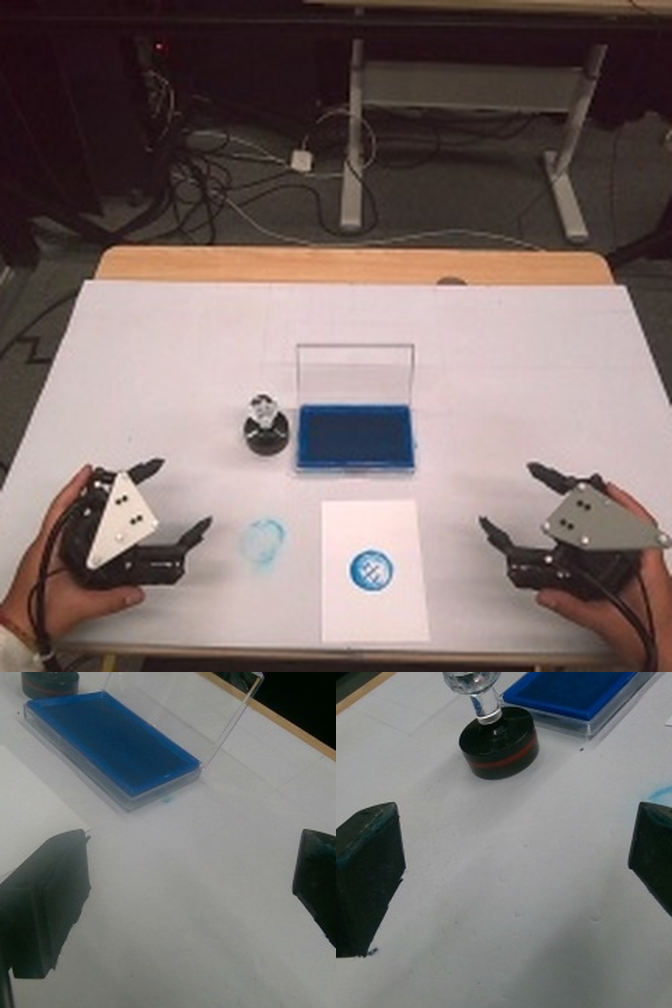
**Question:** camera to the round black stamp at (497,741) longer than camera to the spot at (371,709)?
Options: No | Yes
**Answer:** No

**Question:** How far is the spot at (598,986) from me, looking through this camera?
Options: 24 cm | 12 cm | 6 cm
**Answer:** 12 cm

**Question:** At what distance from the camera does the spot at (353,748) appear?
Options: 124 cm | 61 cm | 30 cm
**Answer:** 30 cm

**Question:** Estimate depth: the spot at (644,797).
Options: 16 cm | 4 cm | 8 cm
**Answer:** 16 cm

**Question:** please estimate depth for the spot at (616,829)
Options: 8 cm | 16 cm
**Answer:** 16 cm

**Question:** Where along the depth axis is the spot at (576,944), counting from the camera?
Options: 13 cm | 42 cm | 7 cm | 23 cm
**Answer:** 13 cm

**Question:** From where this photo was taken, how far away is the spot at (468,812)?
Options: 20 cm | 5 cm | 10 cm
**Answer:** 20 cm

**Question:** Can you estimate how far the round black stamp at (497,741) is from the spot at (371,709)?
Options: 13 cm | 7 cm | 23 cm
**Answer:** 23 cm

